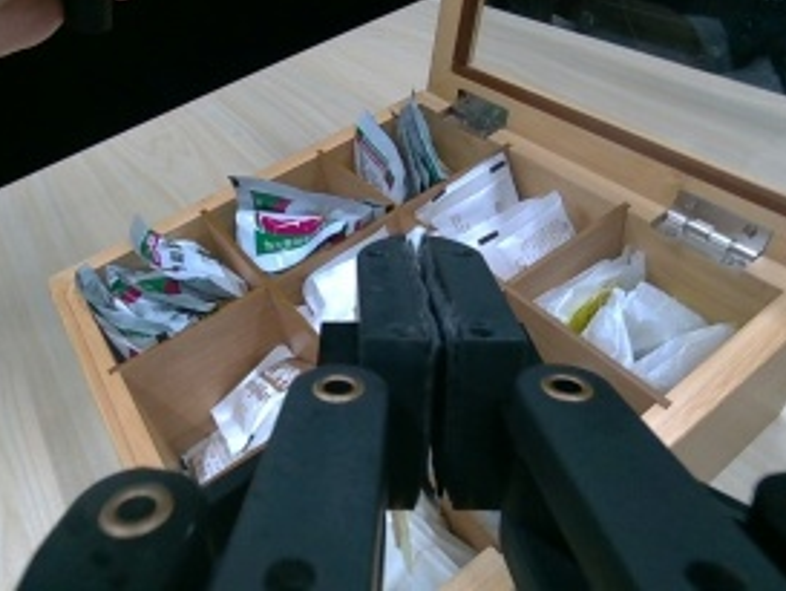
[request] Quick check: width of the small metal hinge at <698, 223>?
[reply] 0.018 metres, roughly.
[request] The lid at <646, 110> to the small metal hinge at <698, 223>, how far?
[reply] 0.055 metres
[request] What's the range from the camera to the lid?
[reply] It's about 0.272 metres away.
